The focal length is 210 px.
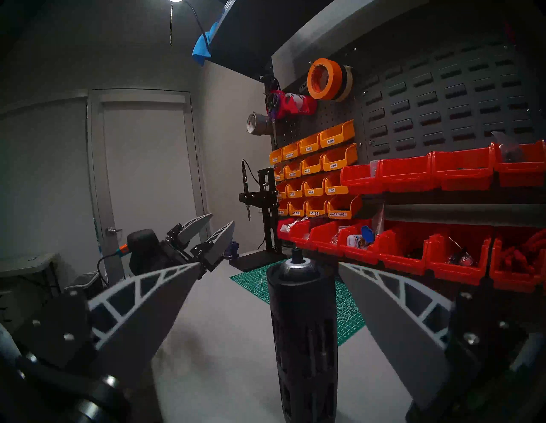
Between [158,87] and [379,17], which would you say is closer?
[379,17]

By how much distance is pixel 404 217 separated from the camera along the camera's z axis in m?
0.578

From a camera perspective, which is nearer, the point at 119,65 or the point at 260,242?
the point at 260,242

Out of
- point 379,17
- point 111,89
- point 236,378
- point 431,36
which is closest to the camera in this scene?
point 236,378

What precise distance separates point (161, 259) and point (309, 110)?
2.229 ft

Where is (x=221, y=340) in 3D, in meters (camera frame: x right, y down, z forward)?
(-0.093, 0.255, 0.382)

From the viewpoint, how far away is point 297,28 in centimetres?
70.6

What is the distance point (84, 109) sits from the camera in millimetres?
1716

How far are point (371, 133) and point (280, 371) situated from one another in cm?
62.4

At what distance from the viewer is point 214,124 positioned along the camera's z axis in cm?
188.8

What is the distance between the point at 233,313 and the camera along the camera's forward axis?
476 millimetres

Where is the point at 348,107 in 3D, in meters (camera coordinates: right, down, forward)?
(0.253, -0.330, 0.635)

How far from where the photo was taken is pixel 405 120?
49.4 cm

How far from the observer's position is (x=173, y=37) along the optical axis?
1.937 m

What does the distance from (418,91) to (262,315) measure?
26.20 inches

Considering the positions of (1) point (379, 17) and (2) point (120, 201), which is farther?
(2) point (120, 201)

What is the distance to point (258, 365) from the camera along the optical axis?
1.024 ft

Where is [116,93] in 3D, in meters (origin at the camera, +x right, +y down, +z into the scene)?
(-1.563, -1.193, 1.834)

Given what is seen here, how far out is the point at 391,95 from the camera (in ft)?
1.683

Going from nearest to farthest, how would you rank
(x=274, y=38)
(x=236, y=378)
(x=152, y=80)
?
(x=236, y=378) → (x=274, y=38) → (x=152, y=80)

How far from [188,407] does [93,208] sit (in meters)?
2.270

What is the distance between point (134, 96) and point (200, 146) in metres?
0.861

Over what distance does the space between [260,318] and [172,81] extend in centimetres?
258.0
